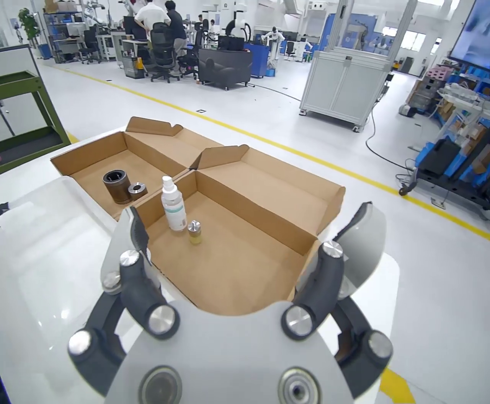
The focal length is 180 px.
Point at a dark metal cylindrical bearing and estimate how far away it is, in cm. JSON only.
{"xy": [116, 181], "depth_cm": 39.3}
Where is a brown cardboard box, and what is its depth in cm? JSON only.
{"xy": [152, 149], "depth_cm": 51.7}
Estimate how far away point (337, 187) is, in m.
0.50
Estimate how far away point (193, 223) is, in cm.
35.8
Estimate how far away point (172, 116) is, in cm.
227.7
